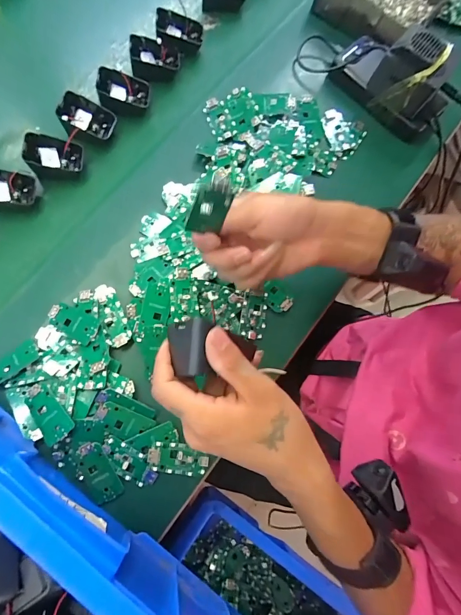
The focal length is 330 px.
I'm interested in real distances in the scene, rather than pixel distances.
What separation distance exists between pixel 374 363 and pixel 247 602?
0.469 meters

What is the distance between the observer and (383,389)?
1.459ft

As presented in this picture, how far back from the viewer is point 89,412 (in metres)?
0.318

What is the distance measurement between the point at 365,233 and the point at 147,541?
0.365m

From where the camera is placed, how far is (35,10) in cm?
55.1

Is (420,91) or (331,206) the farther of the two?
(420,91)

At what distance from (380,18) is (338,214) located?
15.28 inches

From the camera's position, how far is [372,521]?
287 mm

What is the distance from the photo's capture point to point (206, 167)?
0.438 m

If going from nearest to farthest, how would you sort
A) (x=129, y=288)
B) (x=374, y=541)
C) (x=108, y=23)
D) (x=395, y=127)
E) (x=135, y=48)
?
(x=374, y=541), (x=129, y=288), (x=135, y=48), (x=395, y=127), (x=108, y=23)

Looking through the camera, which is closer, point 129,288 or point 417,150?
point 129,288

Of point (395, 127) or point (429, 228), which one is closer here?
point (429, 228)

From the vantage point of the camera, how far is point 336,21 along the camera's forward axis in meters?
0.547

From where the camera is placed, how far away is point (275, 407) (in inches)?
9.19

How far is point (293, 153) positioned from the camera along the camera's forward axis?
1.444ft

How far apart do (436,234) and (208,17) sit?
0.461m

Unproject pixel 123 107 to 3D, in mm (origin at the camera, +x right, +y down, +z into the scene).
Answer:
(-147, -259, 433)

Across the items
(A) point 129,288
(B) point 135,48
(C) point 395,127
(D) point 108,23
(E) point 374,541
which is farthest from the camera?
(D) point 108,23

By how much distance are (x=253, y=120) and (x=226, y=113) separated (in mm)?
38

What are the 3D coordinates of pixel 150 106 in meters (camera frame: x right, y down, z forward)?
(-0.117, -0.270, 0.457)

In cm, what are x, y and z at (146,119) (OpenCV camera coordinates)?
(-12.1, -25.1, 45.1)

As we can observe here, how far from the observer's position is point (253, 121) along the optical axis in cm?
46.5

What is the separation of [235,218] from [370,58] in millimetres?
349
